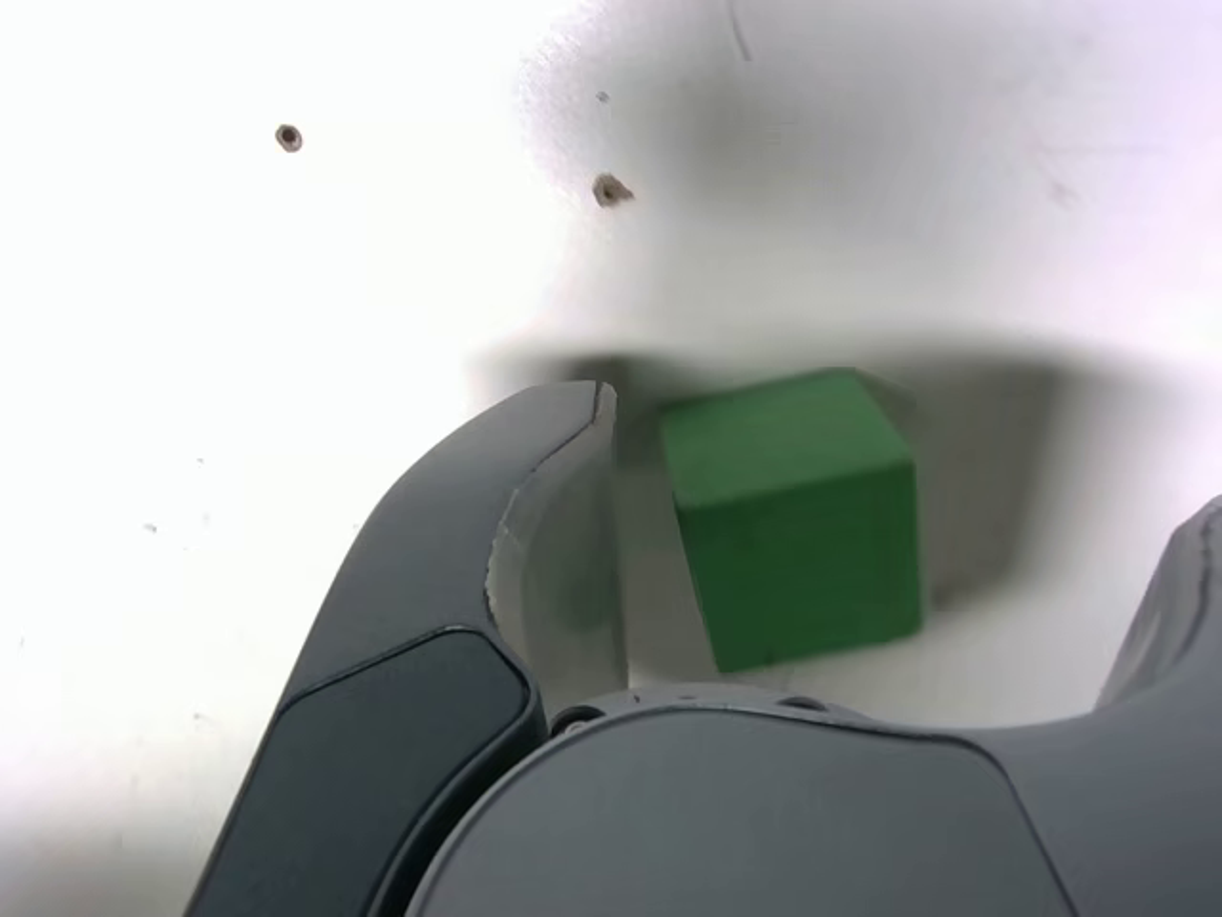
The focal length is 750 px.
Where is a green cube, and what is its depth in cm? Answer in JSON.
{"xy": [791, 472], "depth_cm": 12.7}
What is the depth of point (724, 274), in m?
0.141
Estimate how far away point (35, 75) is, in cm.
12.4
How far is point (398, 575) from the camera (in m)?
0.081
